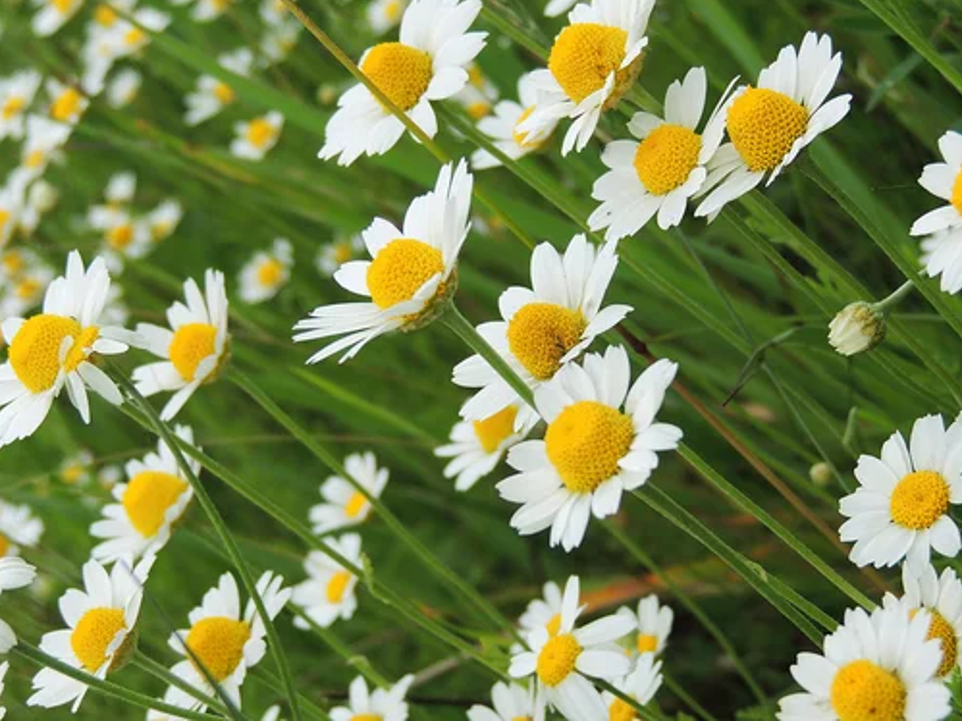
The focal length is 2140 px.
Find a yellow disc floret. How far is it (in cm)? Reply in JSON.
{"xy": [587, 444], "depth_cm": 33.5}
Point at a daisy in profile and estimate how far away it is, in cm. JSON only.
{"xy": [588, 446], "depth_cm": 33.5}
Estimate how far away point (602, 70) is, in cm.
36.6
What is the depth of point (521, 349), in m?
0.353
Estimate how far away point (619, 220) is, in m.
0.362
